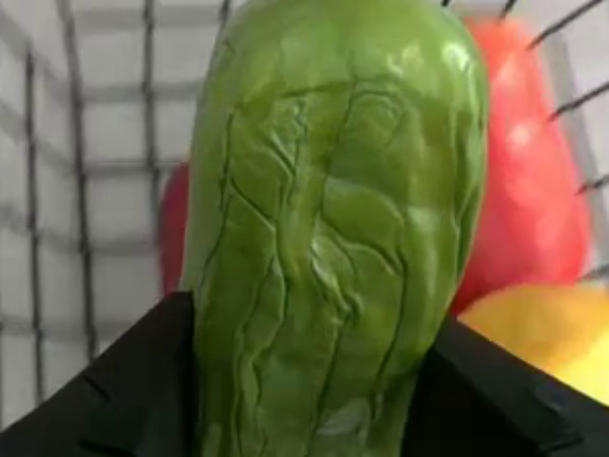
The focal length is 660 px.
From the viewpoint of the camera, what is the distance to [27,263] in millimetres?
213

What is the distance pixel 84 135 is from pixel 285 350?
0.171 m

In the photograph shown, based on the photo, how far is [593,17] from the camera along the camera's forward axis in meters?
0.292

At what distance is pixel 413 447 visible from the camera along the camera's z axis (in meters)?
0.092

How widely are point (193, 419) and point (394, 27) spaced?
5.6 centimetres

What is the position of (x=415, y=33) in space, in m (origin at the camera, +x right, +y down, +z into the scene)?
(0.012, -0.021, 0.074)

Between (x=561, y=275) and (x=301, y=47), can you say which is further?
(x=561, y=275)

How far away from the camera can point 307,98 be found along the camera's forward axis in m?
0.073

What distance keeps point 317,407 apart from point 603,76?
0.814 ft

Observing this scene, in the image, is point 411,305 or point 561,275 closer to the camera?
point 411,305

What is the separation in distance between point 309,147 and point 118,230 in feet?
0.532

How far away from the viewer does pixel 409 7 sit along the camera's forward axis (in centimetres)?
7.5

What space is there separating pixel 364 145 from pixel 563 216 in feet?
0.443

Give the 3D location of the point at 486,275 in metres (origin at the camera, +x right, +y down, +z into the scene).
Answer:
(0.048, 0.012, 0.184)

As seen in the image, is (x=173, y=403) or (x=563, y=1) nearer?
(x=173, y=403)

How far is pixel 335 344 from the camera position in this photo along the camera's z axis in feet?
0.271

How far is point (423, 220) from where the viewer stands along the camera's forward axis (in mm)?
79

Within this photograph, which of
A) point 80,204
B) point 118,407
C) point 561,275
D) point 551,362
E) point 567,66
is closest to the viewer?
point 118,407

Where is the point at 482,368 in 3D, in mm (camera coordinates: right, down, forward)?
(20, 16, 80)

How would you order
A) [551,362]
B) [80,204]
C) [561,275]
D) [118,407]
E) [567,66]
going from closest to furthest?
[118,407] → [551,362] → [561,275] → [80,204] → [567,66]

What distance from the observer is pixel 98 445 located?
0.197 feet

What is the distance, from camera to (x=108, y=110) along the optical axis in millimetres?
233

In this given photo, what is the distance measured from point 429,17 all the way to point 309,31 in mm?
14
